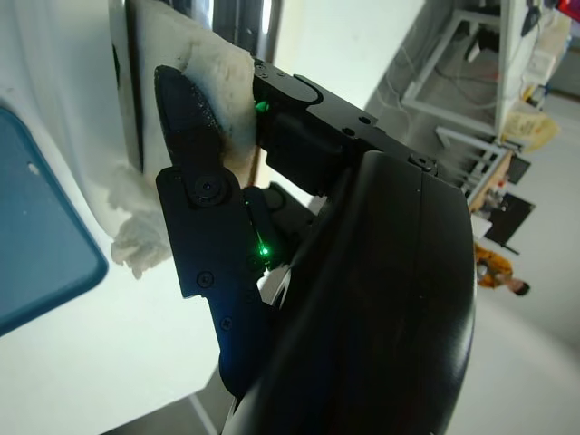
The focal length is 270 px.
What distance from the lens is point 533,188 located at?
3.436 m

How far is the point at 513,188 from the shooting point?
3.550 meters

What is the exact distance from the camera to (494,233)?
3309mm

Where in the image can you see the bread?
(231,95)

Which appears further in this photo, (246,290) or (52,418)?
(52,418)

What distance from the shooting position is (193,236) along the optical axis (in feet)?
0.248

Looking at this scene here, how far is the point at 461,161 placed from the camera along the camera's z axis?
350.6 cm

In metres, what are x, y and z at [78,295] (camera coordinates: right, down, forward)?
(-0.258, 0.106, 0.346)

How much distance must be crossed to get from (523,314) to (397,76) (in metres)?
3.124

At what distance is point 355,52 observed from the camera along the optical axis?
45.1cm

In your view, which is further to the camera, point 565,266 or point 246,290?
point 565,266

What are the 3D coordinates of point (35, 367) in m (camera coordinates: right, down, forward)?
(-0.337, 0.213, 0.364)

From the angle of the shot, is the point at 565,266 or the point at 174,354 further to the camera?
the point at 565,266

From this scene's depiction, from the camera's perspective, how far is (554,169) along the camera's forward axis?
3397 millimetres

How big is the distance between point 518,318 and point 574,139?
2.443 meters

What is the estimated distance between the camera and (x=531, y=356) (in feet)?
9.319

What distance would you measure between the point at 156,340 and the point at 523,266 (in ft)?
13.889

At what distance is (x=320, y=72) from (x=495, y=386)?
3.888 metres
